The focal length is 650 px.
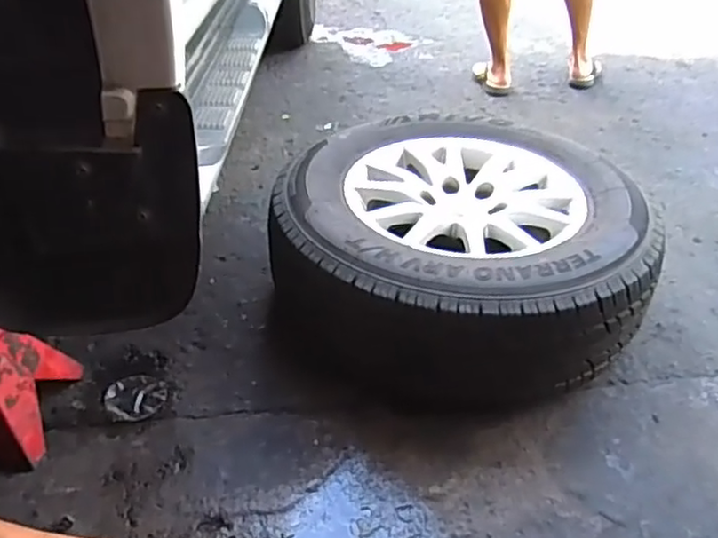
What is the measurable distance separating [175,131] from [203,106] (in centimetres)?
47.0

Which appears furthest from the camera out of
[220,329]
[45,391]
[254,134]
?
[254,134]

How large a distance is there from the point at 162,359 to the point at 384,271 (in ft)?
1.580

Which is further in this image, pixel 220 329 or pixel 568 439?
pixel 220 329

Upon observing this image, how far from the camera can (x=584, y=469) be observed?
1.029m

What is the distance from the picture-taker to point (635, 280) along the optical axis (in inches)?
41.22

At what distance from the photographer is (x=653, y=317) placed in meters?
1.313

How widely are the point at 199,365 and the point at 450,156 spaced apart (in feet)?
2.207

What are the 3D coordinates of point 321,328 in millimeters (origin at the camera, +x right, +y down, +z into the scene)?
(-68, 108, 1167)

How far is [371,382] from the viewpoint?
3.707ft

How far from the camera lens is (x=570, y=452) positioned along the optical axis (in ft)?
3.471

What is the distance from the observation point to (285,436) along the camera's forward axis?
1.080 meters

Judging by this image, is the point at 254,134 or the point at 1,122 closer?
the point at 1,122

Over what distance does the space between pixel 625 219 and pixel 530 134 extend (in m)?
0.337

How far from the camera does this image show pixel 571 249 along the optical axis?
107.1 centimetres

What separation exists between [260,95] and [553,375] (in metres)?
1.508

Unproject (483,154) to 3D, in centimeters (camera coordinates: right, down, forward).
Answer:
(26.5, -24.2, 137.8)

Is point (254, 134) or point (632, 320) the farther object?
point (254, 134)

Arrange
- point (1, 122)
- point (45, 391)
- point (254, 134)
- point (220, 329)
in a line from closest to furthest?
point (1, 122) → point (45, 391) → point (220, 329) → point (254, 134)

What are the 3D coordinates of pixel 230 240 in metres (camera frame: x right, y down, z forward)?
(-0.306, -0.069, 1.550)

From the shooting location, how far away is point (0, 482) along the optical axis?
982 millimetres

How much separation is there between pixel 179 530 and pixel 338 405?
1.059ft

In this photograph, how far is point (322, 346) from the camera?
3.818ft
